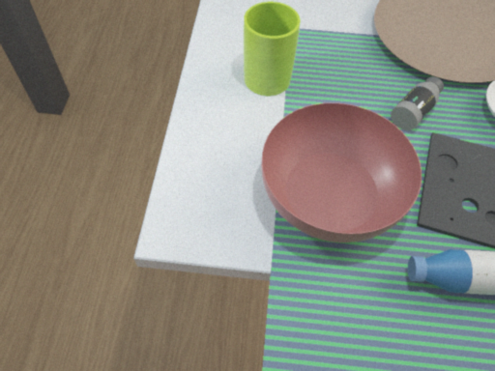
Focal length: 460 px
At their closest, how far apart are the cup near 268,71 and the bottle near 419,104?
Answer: Roughly 166 mm.
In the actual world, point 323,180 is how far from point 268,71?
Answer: Roughly 186 mm.
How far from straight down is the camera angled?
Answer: Roughly 33 degrees.
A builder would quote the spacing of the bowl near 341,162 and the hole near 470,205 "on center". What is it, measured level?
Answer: Roughly 190 mm.
